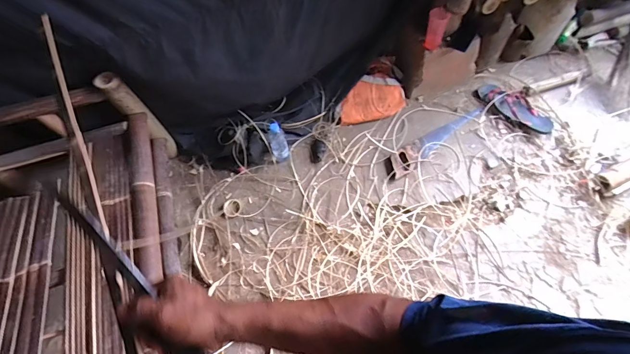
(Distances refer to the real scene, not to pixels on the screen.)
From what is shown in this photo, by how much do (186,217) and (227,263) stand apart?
0.867 feet

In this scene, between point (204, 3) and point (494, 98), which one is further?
point (494, 98)

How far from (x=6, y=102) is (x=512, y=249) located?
6.054 feet

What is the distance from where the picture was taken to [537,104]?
4.932 feet

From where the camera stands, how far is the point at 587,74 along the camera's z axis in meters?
1.53

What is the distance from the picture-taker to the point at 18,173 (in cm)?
136.3

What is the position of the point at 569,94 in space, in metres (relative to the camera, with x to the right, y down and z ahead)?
(1.082, -0.349, 1.517)

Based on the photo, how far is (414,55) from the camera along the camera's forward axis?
1469 millimetres

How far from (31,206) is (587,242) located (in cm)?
195.8

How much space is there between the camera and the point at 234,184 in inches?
58.88

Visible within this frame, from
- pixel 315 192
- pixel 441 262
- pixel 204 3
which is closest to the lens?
pixel 204 3

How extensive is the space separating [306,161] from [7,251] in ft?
3.44

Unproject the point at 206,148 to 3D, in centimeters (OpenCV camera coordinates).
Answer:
(-46.6, -12.3, 153.0)

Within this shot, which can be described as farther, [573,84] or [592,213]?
[573,84]

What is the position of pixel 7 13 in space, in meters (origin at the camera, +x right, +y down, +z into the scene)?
(-0.844, -0.450, 0.979)

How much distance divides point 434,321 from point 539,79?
1557 mm

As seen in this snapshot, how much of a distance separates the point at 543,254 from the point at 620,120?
27.02 inches

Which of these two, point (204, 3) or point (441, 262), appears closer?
point (204, 3)

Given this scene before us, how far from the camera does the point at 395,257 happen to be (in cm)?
132.8

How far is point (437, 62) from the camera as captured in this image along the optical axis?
1452 mm

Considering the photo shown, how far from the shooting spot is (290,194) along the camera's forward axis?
1.47 m

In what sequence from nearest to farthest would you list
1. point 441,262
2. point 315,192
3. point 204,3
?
point 204,3 → point 441,262 → point 315,192

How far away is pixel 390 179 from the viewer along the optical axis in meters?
1.46
